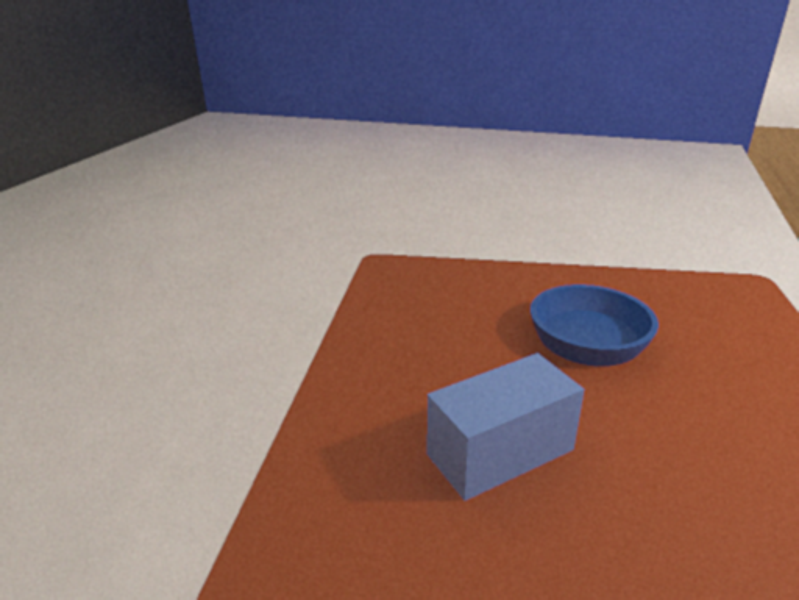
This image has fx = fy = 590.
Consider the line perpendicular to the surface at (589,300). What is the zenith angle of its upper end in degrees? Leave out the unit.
68
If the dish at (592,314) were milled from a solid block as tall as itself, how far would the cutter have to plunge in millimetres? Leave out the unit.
19
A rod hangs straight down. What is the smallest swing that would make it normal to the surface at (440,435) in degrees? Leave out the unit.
90
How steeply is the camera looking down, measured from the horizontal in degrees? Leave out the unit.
30
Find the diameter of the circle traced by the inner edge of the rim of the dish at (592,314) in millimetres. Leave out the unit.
86
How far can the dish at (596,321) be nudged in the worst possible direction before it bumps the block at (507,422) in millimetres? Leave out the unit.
60
